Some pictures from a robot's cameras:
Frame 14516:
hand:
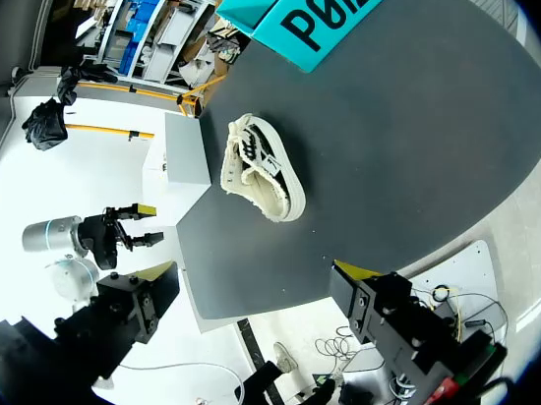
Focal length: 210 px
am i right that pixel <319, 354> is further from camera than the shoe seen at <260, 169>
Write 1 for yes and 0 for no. 1
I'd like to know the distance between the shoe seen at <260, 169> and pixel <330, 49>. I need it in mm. 279 mm.
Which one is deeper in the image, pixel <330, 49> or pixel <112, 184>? Pixel <112, 184>.
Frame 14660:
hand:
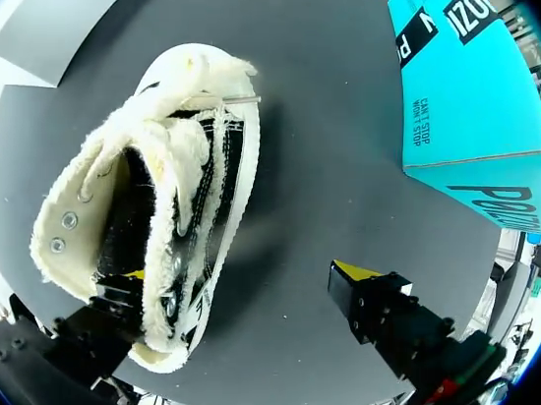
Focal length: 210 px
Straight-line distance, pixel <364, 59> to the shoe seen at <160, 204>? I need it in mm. 226 mm.
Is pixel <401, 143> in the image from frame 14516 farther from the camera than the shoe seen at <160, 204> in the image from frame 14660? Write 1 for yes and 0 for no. 1
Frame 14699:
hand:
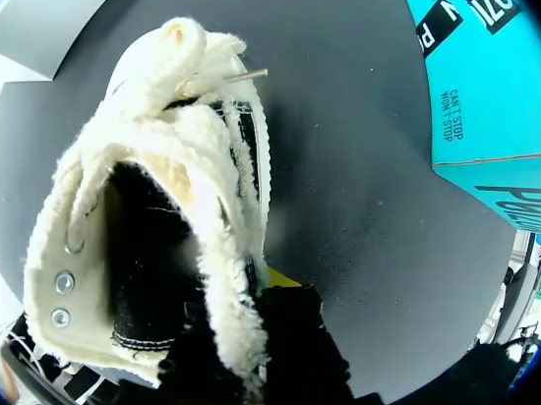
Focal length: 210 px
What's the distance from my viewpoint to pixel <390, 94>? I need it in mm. 134 mm.
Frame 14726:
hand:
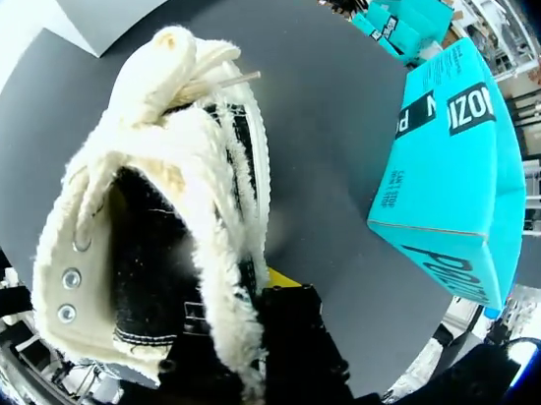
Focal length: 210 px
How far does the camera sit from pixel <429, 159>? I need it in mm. 163 mm.
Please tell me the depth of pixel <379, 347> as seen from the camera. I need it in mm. 252 mm.
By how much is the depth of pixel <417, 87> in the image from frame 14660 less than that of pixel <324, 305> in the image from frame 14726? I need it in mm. 83 mm.
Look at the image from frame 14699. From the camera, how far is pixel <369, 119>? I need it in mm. 134 mm.
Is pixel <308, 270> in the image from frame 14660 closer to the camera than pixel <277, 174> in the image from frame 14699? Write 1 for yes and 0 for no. 0
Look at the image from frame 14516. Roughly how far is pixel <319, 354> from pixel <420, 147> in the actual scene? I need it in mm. 1472 mm.
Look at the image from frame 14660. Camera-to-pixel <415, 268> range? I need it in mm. 183 mm.
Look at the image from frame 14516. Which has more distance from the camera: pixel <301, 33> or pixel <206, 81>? Pixel <206, 81>.
